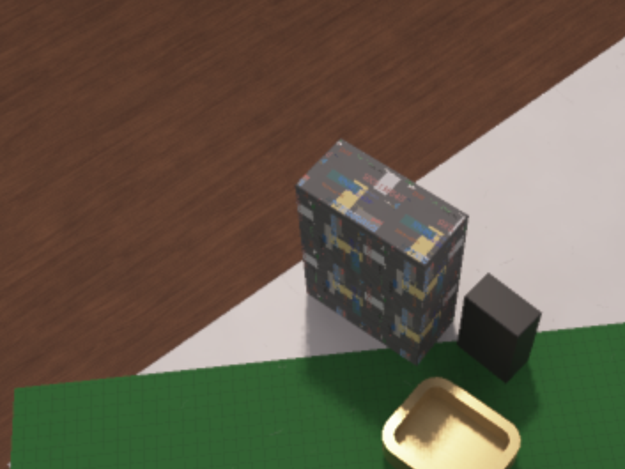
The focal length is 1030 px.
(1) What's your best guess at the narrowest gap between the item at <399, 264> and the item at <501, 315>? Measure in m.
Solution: 0.015
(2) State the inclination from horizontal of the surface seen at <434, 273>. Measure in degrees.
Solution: 90
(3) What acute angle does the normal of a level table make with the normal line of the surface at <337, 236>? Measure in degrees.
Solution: 90
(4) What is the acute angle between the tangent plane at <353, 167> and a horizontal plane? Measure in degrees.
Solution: 0
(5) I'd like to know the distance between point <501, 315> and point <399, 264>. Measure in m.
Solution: 0.095
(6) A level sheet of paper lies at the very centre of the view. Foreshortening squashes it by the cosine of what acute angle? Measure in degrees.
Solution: 34
